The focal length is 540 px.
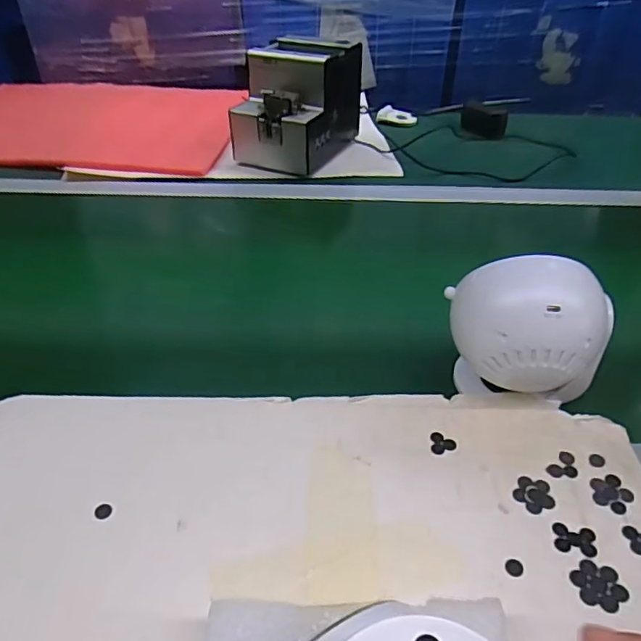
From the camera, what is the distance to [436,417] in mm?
413

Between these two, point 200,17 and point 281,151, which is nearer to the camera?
point 281,151

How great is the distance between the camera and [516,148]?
0.844 m

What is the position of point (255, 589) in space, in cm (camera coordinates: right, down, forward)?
(-3.7, 15.4, 31.0)

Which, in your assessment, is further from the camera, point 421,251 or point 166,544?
point 421,251

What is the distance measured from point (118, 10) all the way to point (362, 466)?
3.310ft

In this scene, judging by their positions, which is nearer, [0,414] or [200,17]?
[0,414]

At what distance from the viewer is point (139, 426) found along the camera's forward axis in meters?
0.399

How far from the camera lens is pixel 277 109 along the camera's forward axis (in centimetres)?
74.4

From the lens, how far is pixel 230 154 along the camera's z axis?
0.817m

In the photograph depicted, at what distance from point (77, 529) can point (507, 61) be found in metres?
1.116

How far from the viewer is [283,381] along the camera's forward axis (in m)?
1.303

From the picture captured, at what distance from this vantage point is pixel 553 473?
37.6cm

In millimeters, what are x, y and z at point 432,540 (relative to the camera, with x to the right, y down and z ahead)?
(69, 136, 335)

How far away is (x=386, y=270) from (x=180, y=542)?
1.018 meters

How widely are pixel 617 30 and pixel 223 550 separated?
3.841ft

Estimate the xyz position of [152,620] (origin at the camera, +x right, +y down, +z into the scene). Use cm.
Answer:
(-9.1, 16.3, 29.6)

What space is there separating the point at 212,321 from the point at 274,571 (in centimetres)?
98.2

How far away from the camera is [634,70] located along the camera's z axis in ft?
3.528

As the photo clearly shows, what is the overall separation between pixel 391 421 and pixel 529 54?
3.174ft

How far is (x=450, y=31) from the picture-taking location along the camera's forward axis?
1.043m

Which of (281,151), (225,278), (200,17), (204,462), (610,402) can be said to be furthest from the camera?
(610,402)

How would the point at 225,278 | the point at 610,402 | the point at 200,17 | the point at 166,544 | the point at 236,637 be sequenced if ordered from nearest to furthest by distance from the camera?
the point at 236,637 → the point at 166,544 → the point at 200,17 → the point at 225,278 → the point at 610,402
